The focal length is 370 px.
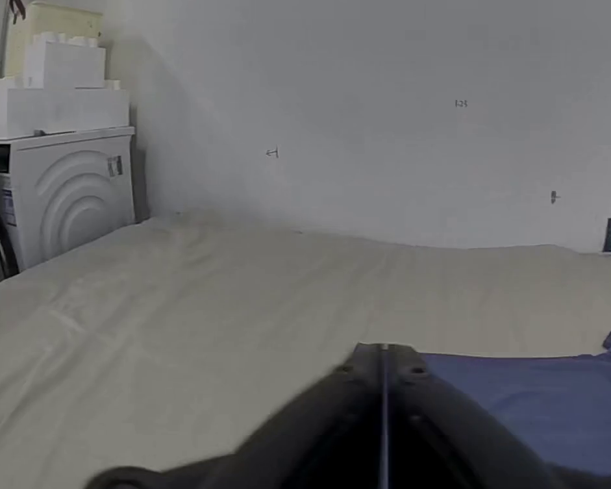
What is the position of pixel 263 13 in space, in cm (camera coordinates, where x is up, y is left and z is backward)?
(80.8, 18.6, -114.1)

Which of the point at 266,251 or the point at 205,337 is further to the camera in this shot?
the point at 266,251

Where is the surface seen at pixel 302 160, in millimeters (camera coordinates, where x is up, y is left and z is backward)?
(290, 13, -1254)

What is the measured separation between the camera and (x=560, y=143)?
0.932 meters

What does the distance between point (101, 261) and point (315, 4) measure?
3.435 feet

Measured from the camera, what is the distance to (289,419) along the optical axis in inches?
3.06

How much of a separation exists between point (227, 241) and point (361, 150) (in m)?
0.518

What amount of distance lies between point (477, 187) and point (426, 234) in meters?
0.232

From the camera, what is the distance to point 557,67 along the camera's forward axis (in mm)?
858

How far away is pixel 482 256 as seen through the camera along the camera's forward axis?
3.226ft

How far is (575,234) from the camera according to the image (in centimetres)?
99.8

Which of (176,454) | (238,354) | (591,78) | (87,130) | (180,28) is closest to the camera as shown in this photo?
(176,454)

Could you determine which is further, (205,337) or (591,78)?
(591,78)

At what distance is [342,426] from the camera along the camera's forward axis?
0.249 ft

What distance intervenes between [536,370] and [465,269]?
17.33 inches

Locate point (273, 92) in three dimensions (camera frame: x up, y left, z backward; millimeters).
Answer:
(524, 126, -1217)

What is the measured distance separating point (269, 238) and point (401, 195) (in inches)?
17.80

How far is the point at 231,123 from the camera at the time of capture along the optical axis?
1.311 m

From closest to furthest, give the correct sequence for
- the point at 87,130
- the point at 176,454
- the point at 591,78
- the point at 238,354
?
the point at 176,454, the point at 238,354, the point at 591,78, the point at 87,130

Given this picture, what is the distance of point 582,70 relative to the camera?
2.715 feet

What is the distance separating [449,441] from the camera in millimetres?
64

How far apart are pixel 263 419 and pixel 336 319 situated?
0.279m

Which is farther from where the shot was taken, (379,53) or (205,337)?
(379,53)
